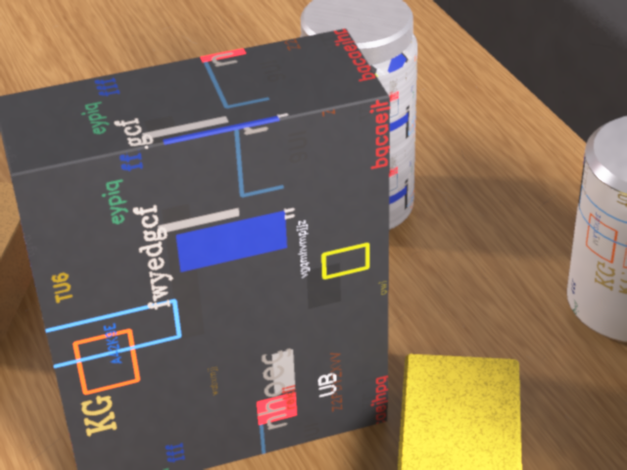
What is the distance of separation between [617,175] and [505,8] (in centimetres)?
80.5

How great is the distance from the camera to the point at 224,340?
630 mm

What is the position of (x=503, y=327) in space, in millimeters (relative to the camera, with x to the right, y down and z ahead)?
(107, 52, 756)

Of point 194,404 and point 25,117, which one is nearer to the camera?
point 25,117

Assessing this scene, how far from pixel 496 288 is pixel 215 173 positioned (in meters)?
0.267

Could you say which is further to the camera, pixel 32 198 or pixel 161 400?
pixel 161 400

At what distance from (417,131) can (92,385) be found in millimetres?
357

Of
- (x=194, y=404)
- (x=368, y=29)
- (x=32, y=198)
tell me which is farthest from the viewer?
(x=368, y=29)

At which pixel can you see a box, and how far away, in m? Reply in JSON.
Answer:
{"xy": [210, 251], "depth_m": 0.593}

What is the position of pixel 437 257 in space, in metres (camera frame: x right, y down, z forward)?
(0.075, 0.013, 0.803)

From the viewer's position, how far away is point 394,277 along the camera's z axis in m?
0.791

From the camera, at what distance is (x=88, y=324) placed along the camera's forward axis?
0.598 m

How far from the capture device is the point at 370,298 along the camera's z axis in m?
0.642

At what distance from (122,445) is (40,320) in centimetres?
14.5

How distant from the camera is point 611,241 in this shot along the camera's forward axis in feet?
2.298

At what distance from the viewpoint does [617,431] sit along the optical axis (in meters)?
0.696

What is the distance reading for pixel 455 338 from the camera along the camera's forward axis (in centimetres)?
75.1

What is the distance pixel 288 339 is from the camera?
2.109ft
